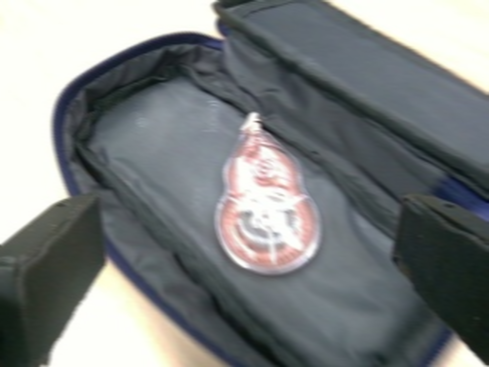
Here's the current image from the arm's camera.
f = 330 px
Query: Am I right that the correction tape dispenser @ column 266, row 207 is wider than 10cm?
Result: Nope
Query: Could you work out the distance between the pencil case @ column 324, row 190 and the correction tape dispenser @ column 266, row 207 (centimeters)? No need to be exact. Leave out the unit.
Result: 4
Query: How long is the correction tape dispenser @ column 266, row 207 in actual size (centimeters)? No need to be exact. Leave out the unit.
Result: 8
